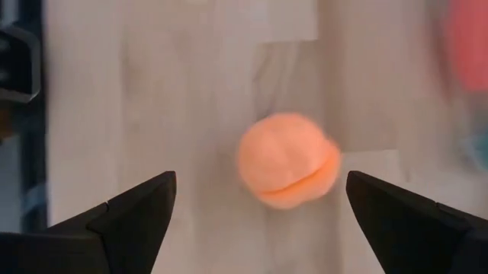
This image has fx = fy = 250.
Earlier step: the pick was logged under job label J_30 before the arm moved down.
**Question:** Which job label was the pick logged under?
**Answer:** J_30

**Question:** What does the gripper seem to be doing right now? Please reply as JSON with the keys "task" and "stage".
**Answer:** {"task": "picking up a rounded orange object", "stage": "approaching with the jaws open"}

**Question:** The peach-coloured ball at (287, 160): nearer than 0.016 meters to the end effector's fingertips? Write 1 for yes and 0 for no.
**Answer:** 0

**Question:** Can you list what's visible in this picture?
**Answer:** There is a rounded peach-orange object between two black gripper fingers, a dark item at the left edge, and blurry red and teal shapes at the right edge.

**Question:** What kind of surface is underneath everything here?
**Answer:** Pale, wood-look planks

